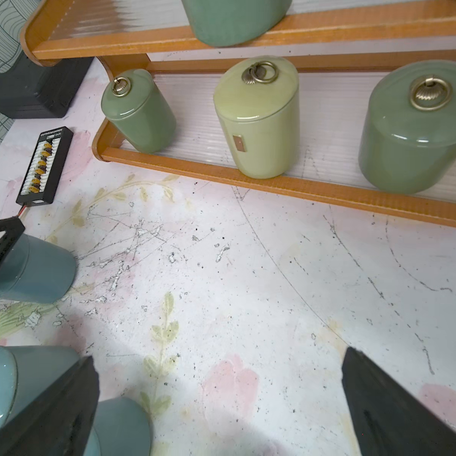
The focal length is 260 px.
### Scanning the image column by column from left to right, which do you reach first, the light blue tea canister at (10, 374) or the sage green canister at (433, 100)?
the light blue tea canister

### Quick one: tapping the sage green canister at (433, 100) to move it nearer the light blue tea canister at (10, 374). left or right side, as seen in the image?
right

